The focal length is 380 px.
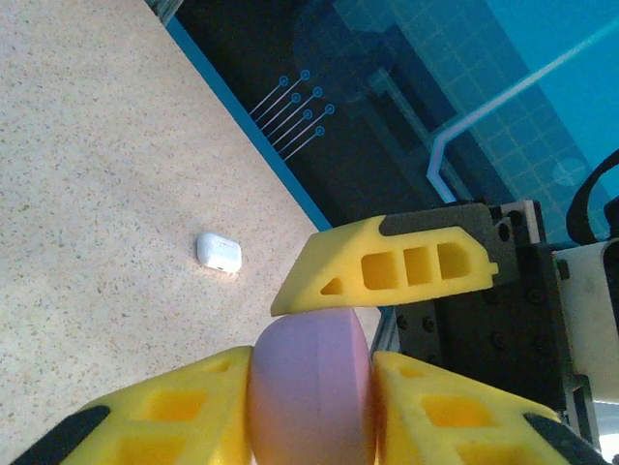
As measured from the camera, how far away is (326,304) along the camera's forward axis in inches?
3.99

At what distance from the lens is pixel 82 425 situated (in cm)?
5.8

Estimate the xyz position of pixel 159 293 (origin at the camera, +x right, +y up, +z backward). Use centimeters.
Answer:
(-15.6, -6.3, -38.9)

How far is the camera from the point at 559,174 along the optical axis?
58.1 cm

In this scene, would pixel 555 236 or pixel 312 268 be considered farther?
pixel 555 236

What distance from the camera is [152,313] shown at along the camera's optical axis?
1.222 feet

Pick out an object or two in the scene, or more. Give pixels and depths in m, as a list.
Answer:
- pink case (309, 359): 0.075 m

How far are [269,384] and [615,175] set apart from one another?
68.0 centimetres

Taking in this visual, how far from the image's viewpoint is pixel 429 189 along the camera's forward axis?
0.660 m

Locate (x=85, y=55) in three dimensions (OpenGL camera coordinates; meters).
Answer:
(-0.286, 0.225, -0.475)

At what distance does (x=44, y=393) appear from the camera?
277 mm

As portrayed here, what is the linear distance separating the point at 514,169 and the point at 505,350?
557 millimetres

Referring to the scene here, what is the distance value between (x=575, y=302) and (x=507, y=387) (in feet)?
0.131

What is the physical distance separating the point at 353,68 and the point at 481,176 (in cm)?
28.0

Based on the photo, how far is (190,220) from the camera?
47.2cm

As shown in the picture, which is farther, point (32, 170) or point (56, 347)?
point (32, 170)

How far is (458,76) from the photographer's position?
580 millimetres
